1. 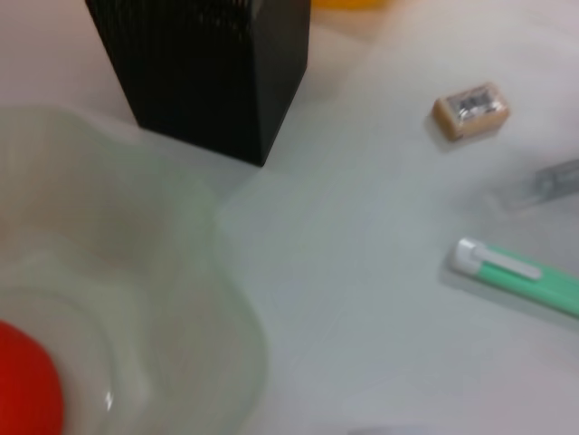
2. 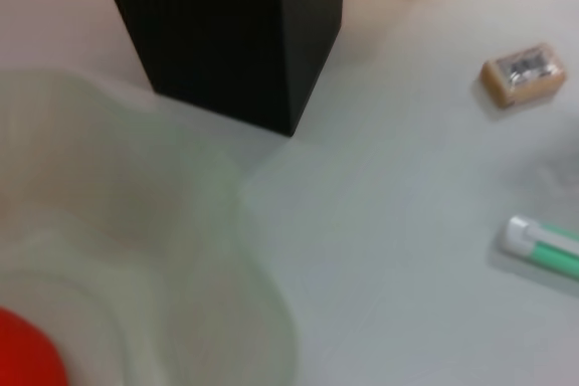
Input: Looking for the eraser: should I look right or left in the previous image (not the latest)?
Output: right
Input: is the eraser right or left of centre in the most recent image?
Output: right
